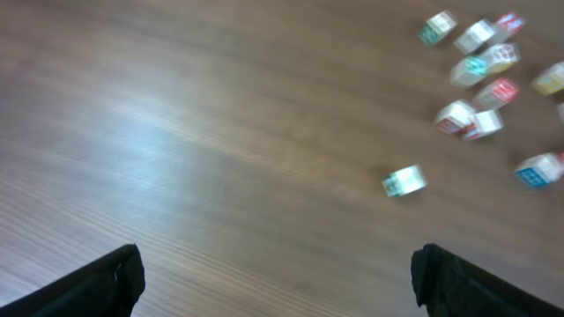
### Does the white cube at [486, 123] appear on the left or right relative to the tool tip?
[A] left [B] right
[B] right

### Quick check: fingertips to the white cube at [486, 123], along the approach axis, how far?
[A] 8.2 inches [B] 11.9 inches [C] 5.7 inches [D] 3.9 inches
[B] 11.9 inches

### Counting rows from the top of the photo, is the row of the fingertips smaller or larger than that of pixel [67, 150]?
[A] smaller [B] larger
[B] larger

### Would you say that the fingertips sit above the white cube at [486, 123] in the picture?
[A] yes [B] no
[B] no

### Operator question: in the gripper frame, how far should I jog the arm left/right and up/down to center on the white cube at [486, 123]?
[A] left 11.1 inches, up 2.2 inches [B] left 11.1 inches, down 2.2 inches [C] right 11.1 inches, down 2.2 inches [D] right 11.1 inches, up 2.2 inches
[C] right 11.1 inches, down 2.2 inches

